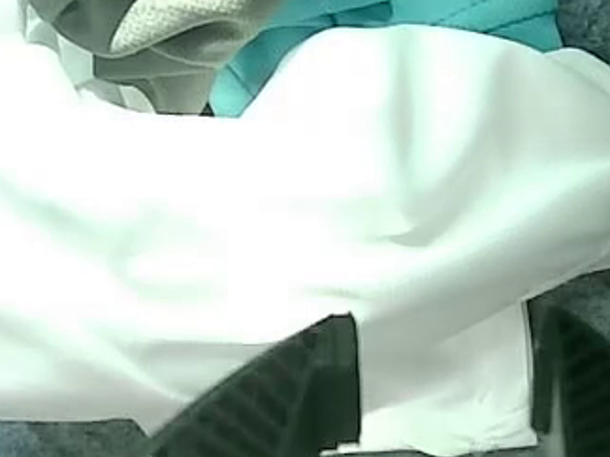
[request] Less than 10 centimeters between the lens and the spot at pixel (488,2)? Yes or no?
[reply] no
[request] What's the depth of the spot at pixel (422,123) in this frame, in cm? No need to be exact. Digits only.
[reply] 19
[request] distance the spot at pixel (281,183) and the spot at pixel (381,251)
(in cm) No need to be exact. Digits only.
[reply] 3
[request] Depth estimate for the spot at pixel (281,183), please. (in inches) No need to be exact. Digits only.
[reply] 7
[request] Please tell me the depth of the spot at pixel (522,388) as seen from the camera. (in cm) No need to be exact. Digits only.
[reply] 24
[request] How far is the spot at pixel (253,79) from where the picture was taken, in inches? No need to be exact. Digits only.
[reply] 9
